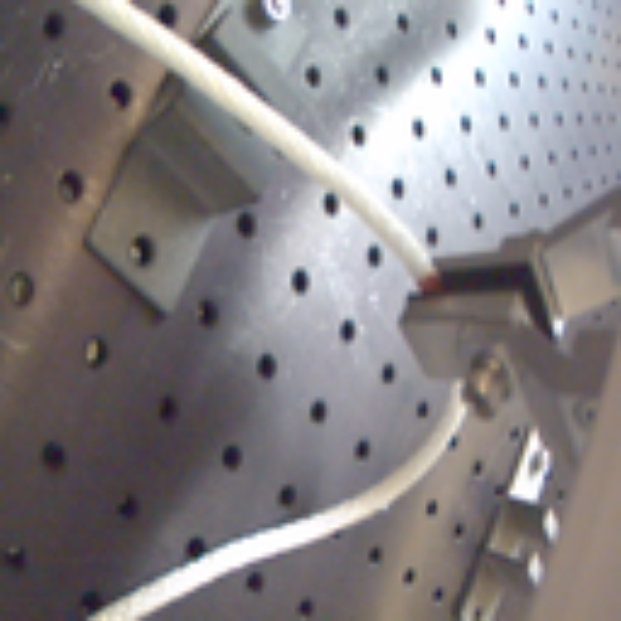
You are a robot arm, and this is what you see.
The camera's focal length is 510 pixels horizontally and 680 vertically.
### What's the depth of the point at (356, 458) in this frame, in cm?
About 18.6 cm

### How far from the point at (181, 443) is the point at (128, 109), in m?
About 0.074 m

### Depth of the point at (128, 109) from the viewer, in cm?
About 13.3 cm

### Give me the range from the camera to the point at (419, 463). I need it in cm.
About 15.6 cm

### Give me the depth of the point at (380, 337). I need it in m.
About 0.192 m

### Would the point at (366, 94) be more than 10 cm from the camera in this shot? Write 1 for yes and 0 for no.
1

